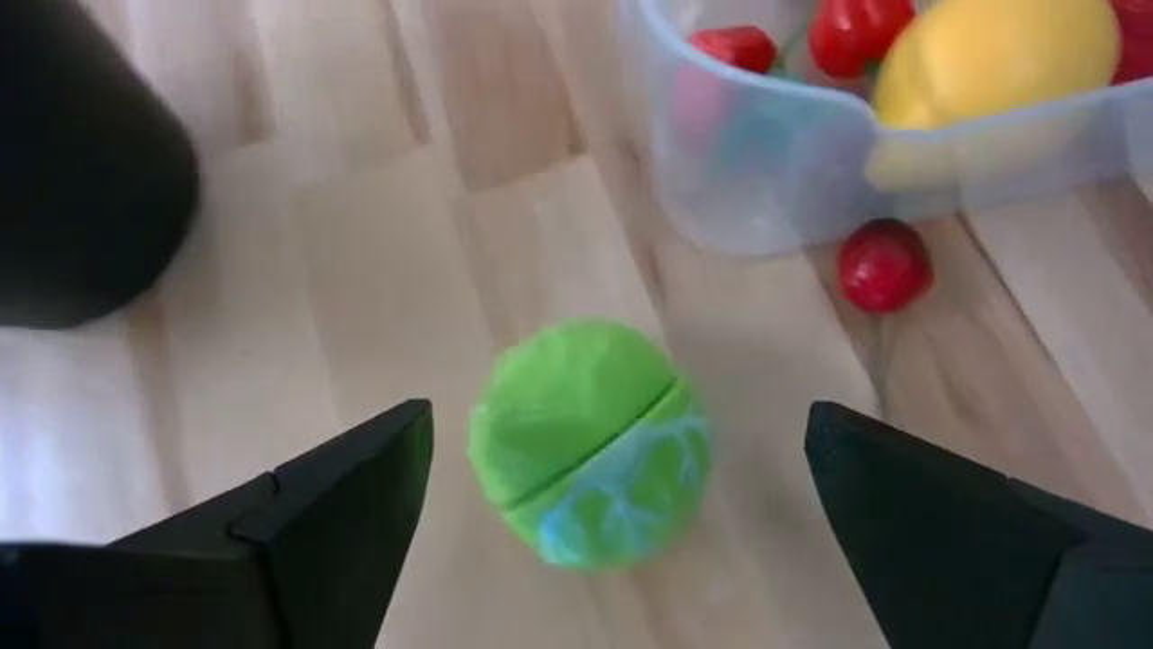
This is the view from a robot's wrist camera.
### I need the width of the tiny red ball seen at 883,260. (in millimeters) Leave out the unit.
20

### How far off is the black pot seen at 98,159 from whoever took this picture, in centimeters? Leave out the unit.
13.7

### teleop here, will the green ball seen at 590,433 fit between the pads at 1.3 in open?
no

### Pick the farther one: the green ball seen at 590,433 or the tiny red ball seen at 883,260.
tiny red ball

